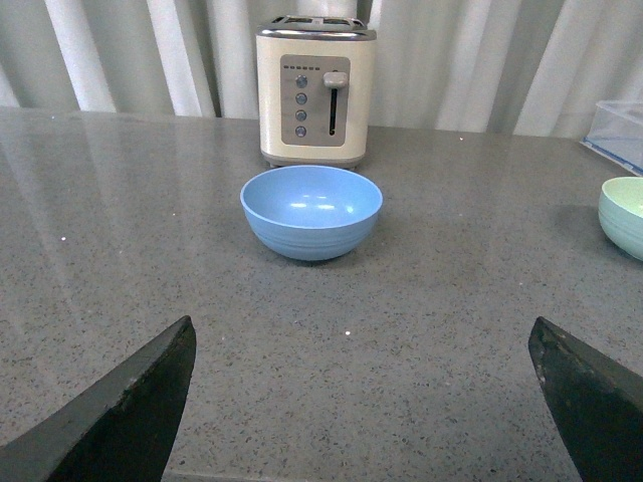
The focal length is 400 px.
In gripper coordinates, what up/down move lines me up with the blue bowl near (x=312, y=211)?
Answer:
For the arm to point straight at the blue bowl near (x=312, y=211), its up/down shift in the gripper frame is 121 mm down.
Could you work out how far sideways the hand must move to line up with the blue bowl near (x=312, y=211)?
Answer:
17 mm to the left to line up with the blue bowl near (x=312, y=211).
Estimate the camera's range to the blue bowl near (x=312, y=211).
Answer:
450 mm.
